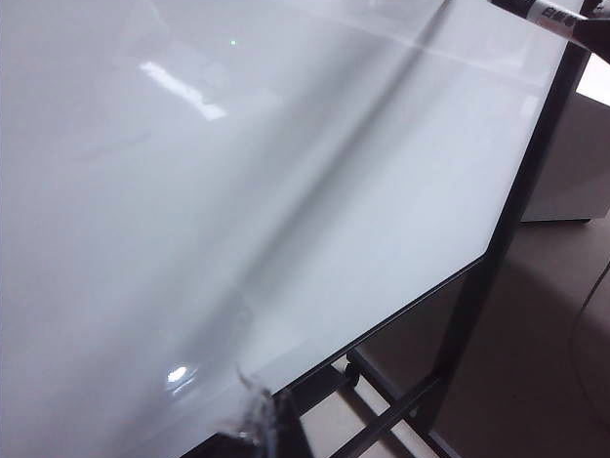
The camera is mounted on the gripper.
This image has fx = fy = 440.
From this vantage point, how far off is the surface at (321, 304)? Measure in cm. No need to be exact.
~46 centimetres

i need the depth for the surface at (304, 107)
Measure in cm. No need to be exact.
~31 centimetres

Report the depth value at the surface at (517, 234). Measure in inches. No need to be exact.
~68 inches

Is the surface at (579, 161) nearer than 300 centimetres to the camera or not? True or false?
True

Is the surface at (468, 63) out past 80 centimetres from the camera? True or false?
False

